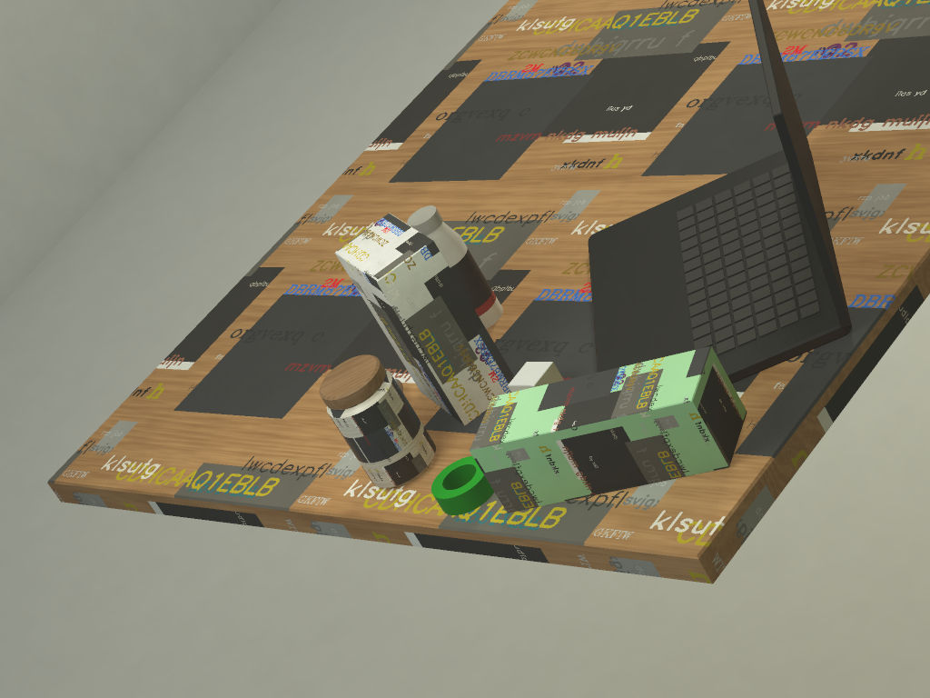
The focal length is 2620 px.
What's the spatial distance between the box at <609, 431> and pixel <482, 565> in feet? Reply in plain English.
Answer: A straight line from the box at <609, 431> to pixel <482, 565> would be 4.8 feet long.
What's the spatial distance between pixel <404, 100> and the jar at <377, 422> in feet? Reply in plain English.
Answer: A straight line from pixel <404, 100> to the jar at <377, 422> would be 8.9 feet long.
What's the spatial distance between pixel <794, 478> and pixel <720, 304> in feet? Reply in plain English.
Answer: A straight line from pixel <794, 478> to pixel <720, 304> would be 3.7 feet long.
